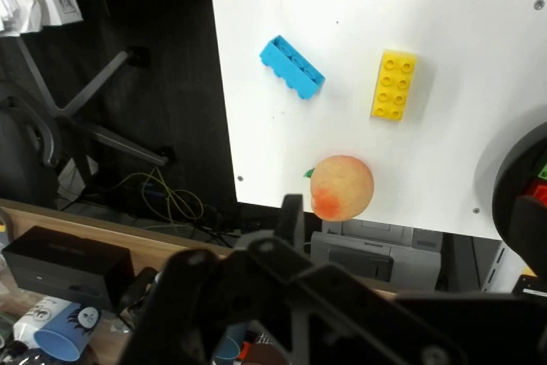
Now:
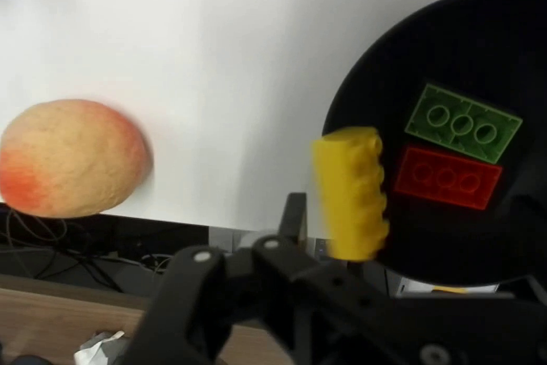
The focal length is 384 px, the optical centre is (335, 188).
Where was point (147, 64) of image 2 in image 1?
[381, 135]
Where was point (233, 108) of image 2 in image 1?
[427, 159]
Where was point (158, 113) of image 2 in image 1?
[381, 160]
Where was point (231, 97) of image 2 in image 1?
[427, 153]
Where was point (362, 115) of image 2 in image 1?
[514, 170]
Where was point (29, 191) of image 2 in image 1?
[333, 209]
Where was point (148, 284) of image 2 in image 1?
hidden
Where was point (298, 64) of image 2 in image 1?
[471, 136]
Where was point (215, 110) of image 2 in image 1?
[416, 160]
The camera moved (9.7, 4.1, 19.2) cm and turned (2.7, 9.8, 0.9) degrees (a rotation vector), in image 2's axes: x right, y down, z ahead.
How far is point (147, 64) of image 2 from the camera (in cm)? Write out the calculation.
Match in image 1: (381, 135)
Lens distortion: small
With the camera's turn undone = (381, 135) rotated by (-2.7, -9.8, -0.9) degrees = (314, 153)
Parallax in x = 314 - 147 = 167 px
Pixels from centre = 314 - 335 = -21 px
Depth = (focal length × move right - pixels from centre × move ahead) / parallax = (384 × 9.7 - (-21) × 19.2) / 167 = (3724.8 - (-403.2)) / 167 = 4128 / 167 = 24.7 cm
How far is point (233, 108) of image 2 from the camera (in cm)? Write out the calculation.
Match in image 1: (427, 159)
Lens distortion: small
With the camera's turn undone = (427, 159) rotated by (-2.7, -9.8, -0.9) degrees = (359, 177)
Parallax in x = 359 - 233 = 126 px
Pixels from centre = 359 - 335 = 24 px
Depth = (focal length × move right - pixels from centre × move ahead) / parallax = (384 × 9.7 - 24 × 19.2) / 126 = (3724.8 - 460.8) / 126 = 3264 / 126 = 25.9 cm
